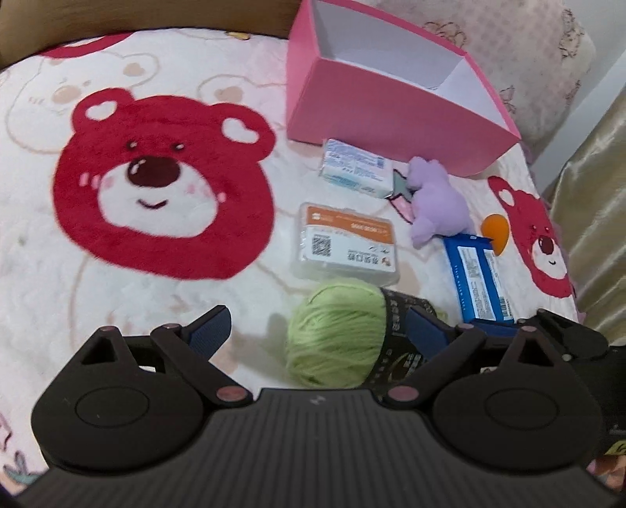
Which is the far one, the green yarn ball @ (336,332) or the bear-print blanket @ (164,187)? Answer: the bear-print blanket
What depth does the camera see the point at (85,242) at? Give it in millimeters. Spell it out. Answer: one hundred eighty-nine millimetres
How far does the camera sit from the white-blue pack @ (356,166)? Give it in millimeters. Spell it out. Answer: three hundred four millimetres
